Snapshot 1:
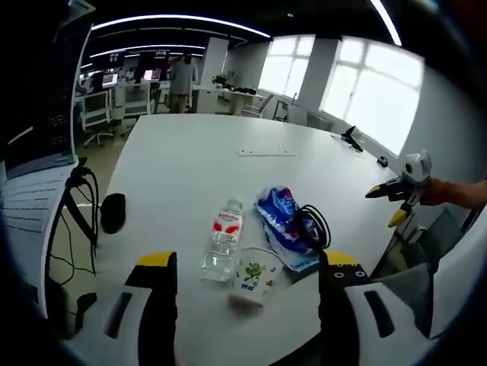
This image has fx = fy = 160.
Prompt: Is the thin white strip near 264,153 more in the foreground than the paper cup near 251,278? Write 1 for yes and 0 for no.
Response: 0

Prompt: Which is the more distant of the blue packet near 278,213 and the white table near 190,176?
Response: The white table

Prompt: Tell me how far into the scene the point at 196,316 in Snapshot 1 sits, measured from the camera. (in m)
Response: Approximately 0.168 m

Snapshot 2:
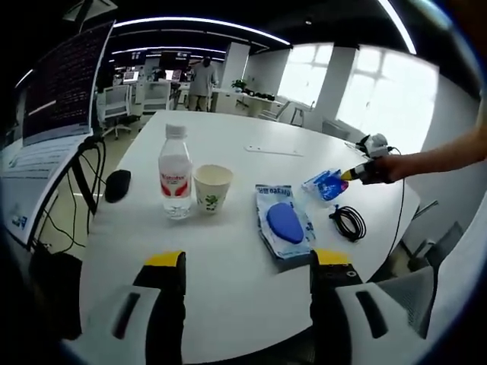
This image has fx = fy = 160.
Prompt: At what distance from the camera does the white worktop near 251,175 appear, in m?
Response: Approximately 0.474 m

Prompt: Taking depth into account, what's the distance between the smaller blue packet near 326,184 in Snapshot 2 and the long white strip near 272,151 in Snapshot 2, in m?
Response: Approximately 0.294 m

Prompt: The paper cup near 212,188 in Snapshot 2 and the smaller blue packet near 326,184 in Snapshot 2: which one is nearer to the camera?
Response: The paper cup

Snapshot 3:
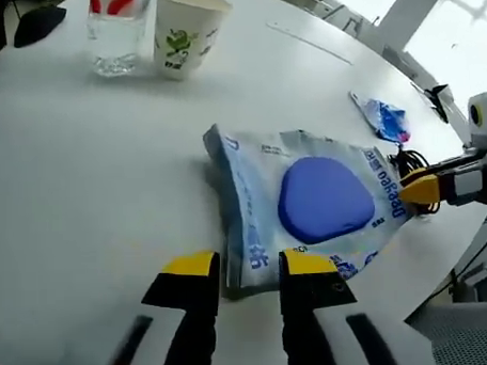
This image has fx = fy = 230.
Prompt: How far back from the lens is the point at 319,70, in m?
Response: Approximately 0.367 m

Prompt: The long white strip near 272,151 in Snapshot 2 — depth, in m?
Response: Approximately 0.670 m

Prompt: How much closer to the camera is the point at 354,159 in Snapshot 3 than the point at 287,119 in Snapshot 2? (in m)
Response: 3.458 m

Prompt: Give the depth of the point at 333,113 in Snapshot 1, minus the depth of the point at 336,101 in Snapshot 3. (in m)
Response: 2.180 m

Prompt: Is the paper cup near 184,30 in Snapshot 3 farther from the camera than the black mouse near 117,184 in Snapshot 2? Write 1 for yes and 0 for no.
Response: 0

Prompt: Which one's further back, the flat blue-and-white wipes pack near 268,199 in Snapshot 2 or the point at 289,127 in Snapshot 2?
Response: The point at 289,127 in Snapshot 2

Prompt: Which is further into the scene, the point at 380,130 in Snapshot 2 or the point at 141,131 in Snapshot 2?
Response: The point at 380,130 in Snapshot 2

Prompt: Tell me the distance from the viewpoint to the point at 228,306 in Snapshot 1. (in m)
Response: Approximately 0.194 m

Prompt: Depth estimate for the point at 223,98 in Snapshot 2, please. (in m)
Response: Approximately 2.919 m

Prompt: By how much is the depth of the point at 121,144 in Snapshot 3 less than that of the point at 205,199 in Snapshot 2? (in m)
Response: 0.140 m

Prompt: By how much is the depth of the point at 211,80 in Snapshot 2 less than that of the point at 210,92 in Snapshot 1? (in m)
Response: 0.489 m

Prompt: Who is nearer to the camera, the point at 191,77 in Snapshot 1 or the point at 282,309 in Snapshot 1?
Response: The point at 282,309 in Snapshot 1

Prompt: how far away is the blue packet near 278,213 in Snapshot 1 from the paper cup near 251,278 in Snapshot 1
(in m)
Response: Approximately 0.184 m

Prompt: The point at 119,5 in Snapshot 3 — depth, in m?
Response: Approximately 0.111 m

